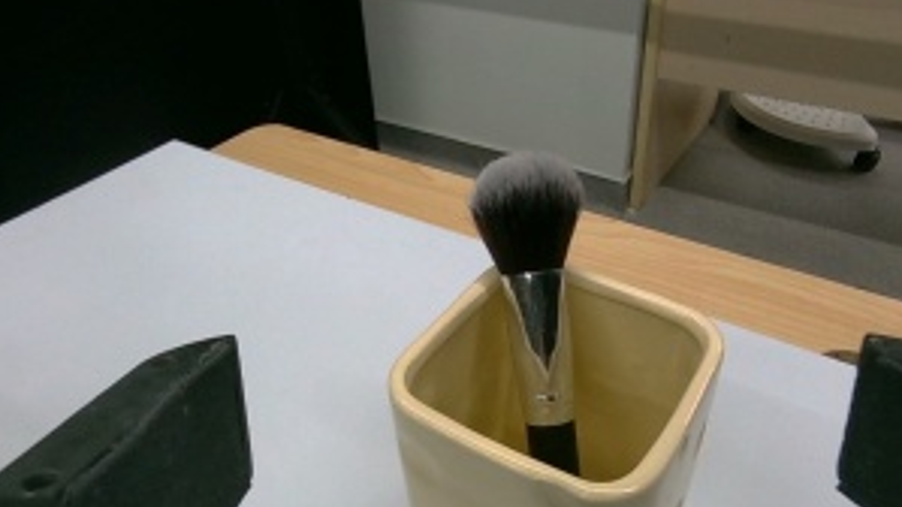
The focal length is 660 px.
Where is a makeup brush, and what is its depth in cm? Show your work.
Position in the image: (526, 194)
Opposite edges: (526, 155), (526, 420)
Apparent size = 420 - 155 = 265 px
Real size ≈ 8.6 cm
Depth = focal length * real size / apparent size = 660 * 8.6 / 265 = 21.4 cm
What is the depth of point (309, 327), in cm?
37.4
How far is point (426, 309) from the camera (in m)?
0.382
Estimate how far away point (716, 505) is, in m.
0.275
